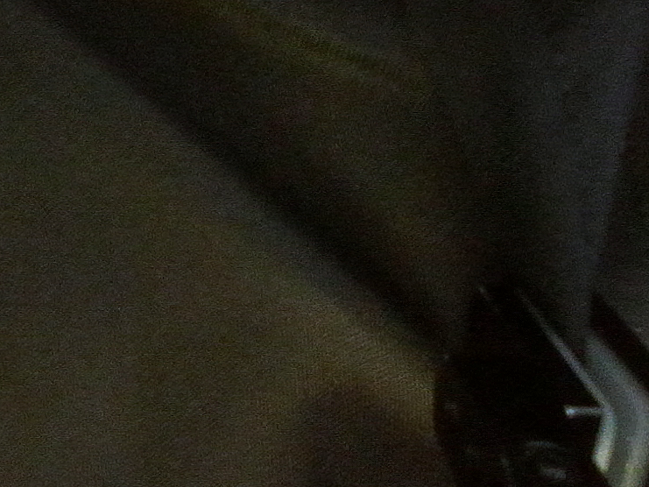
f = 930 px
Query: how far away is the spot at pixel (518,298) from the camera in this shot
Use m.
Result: about 0.155m
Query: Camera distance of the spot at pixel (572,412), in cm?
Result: about 12.7cm
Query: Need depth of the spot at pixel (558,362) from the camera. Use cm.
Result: about 13.8cm
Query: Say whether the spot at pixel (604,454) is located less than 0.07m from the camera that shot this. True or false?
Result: false
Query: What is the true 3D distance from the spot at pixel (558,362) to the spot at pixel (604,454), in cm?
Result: about 1.4cm
